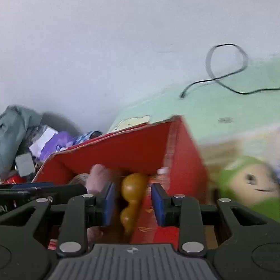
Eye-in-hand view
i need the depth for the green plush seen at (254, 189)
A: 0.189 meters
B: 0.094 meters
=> A
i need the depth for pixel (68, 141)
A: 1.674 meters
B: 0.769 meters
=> B
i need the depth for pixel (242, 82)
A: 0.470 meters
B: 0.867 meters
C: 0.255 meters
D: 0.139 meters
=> A
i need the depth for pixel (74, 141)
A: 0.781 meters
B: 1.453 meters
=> A
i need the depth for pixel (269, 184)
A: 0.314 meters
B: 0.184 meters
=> B
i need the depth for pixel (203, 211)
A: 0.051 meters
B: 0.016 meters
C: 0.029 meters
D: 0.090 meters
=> D
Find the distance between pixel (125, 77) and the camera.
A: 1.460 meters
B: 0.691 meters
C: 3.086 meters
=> B
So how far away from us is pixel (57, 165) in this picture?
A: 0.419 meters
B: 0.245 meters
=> A
